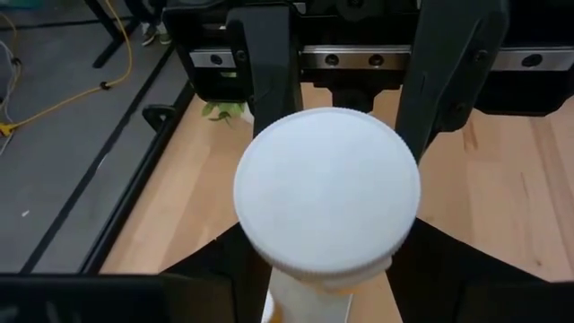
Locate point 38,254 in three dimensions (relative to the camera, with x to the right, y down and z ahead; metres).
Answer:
(-1.368, 0.488, 1.560)

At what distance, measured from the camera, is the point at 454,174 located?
0.434 meters

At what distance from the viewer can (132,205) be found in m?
0.499

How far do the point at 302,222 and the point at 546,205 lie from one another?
46.9 cm

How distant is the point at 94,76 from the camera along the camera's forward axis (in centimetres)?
249.1

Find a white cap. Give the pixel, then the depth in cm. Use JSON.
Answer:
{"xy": [327, 187], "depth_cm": 7.3}

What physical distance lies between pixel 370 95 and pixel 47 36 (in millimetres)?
4208

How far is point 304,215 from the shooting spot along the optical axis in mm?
71

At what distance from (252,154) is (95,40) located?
360.8cm

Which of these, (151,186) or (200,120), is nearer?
(151,186)

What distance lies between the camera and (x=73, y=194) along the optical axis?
1763 millimetres

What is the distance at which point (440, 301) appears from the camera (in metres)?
0.063

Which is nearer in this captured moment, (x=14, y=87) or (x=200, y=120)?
(x=200, y=120)

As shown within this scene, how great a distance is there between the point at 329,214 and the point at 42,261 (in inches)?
80.17

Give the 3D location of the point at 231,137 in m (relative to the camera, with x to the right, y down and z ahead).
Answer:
(-0.110, -0.051, 0.551)

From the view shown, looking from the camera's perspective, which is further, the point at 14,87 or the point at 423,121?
the point at 14,87

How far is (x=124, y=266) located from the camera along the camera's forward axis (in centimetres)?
44.1

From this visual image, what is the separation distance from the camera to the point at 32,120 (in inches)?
89.66
